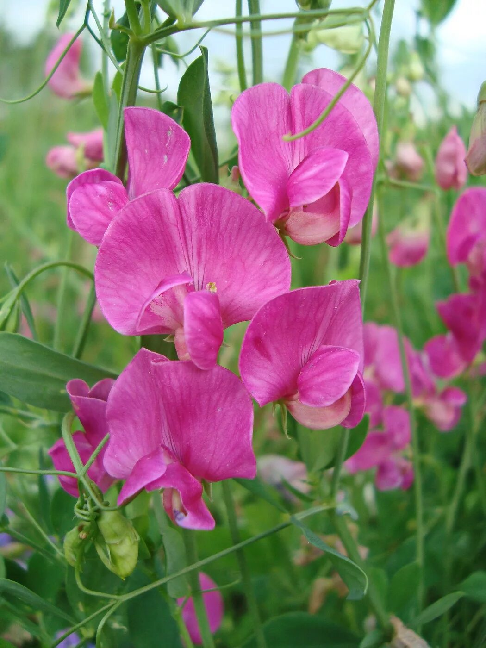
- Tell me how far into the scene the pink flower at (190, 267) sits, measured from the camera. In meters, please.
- Around 0.132 m
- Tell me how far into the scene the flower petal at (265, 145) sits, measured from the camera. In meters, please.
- Around 0.132 m
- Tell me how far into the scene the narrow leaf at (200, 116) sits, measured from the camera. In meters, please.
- Around 0.140 m
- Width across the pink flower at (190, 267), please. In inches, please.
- Around 1.0 in
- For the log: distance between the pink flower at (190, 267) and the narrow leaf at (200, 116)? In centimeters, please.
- Around 2.4 cm
